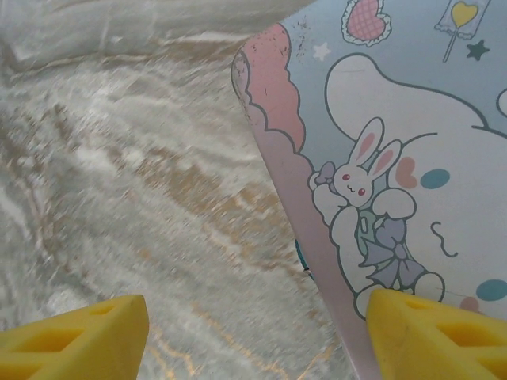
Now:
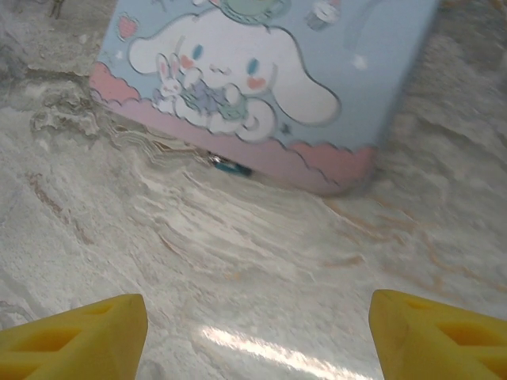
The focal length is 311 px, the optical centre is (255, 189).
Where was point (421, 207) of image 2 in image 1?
out of view
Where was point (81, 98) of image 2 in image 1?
out of view
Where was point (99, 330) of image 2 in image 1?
on the gripper
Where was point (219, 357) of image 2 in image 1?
out of view
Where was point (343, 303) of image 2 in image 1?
out of view
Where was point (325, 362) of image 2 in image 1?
out of view
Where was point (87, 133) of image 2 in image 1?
out of view
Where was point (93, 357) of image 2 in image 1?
on the gripper
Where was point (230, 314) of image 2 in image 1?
out of view
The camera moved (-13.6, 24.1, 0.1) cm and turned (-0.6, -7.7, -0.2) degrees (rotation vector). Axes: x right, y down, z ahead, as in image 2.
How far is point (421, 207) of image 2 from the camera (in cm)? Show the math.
Same point in image 1: out of view, so can't triangulate
Estimated depth ≈ 18.3 cm
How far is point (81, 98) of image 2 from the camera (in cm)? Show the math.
Same point in image 1: out of view, so can't triangulate
Estimated depth ≈ 30.4 cm
